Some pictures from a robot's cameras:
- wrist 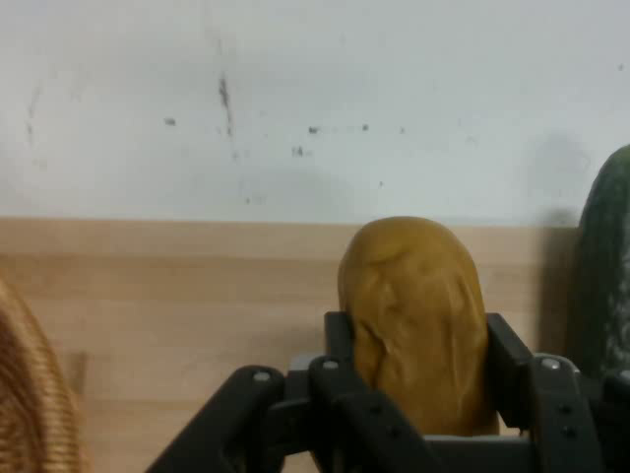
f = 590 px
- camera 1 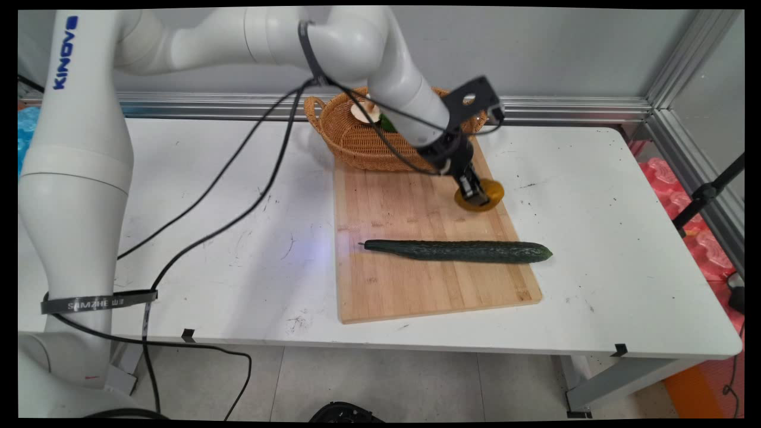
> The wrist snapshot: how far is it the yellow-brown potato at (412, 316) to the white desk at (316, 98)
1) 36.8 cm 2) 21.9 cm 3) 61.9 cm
2) 21.9 cm
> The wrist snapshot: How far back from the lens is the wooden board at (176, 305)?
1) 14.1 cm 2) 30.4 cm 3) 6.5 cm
2) 30.4 cm
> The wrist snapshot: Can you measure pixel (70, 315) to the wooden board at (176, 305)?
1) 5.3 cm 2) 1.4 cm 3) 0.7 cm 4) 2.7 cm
1) 5.3 cm
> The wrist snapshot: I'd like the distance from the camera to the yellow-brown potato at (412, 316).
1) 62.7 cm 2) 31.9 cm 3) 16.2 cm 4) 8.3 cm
3) 16.2 cm
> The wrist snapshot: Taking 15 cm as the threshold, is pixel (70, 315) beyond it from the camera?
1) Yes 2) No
1) Yes
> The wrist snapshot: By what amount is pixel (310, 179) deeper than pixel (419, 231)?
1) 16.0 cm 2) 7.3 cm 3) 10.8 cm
1) 16.0 cm
